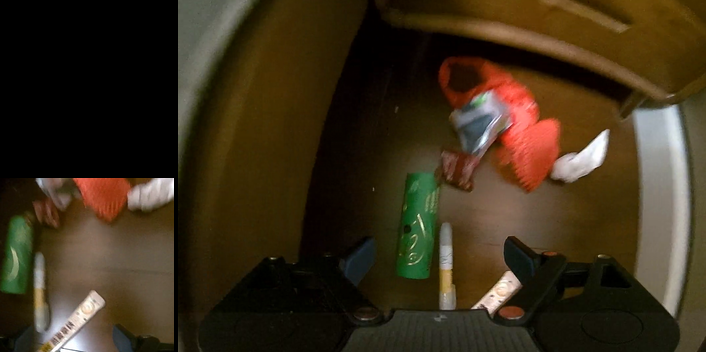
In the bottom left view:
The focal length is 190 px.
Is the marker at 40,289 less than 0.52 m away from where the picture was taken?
Yep
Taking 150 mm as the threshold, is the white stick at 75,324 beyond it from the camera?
Yep
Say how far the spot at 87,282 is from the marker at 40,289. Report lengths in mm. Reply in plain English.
In the real scene, the spot at 87,282 and the marker at 40,289 are separated by 84 mm, point to point.
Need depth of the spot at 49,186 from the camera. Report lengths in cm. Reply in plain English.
Relative to the camera, the spot at 49,186 sits at a depth of 29.0 cm.
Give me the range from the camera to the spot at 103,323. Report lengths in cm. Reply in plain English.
From the lens, the spot at 103,323 is about 30.5 cm away.
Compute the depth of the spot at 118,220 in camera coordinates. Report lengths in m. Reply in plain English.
Measured from the camera, the spot at 118,220 is 0.342 m away.
